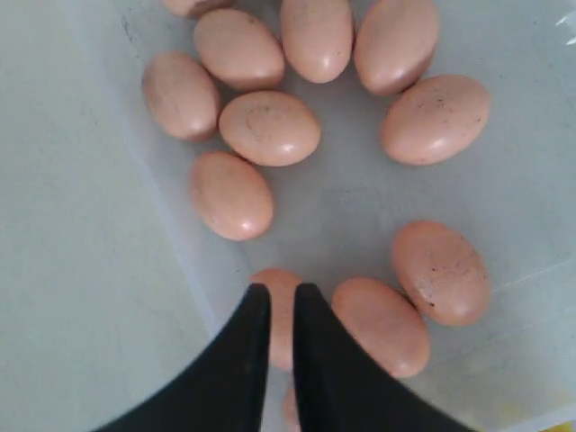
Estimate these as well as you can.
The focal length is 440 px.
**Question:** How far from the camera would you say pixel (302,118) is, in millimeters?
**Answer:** It's 240 millimeters away.

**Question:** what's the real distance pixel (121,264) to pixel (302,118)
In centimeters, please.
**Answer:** roughly 15.7 centimeters

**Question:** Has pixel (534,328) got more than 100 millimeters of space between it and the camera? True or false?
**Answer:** True

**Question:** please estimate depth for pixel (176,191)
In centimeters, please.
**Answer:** 29.0 centimeters, roughly.

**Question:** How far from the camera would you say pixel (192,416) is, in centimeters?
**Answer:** Close to 6.2 centimeters.

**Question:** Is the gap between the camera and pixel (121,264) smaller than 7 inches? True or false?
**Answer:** False

